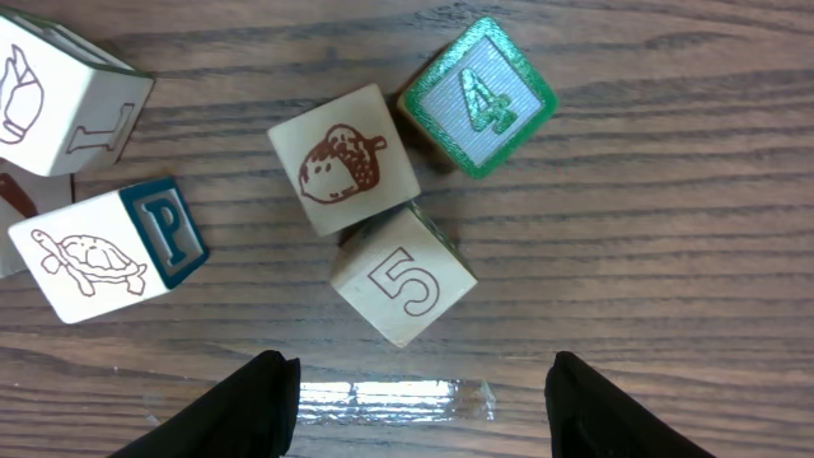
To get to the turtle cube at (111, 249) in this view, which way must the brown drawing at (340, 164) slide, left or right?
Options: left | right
left
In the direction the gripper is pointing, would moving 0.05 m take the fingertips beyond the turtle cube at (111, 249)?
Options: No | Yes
Yes
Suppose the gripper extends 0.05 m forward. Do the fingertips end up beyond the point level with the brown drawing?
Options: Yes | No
Yes
